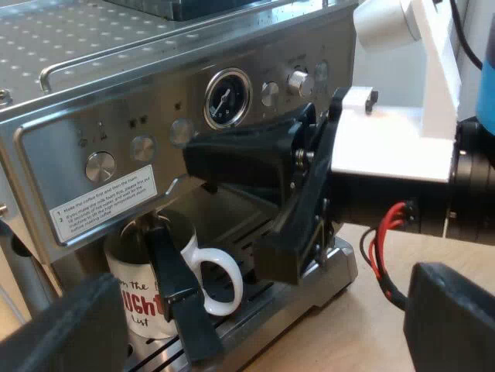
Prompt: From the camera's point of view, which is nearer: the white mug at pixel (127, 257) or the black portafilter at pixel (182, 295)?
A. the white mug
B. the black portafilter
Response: B.

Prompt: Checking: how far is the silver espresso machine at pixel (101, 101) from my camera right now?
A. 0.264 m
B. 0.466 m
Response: A.

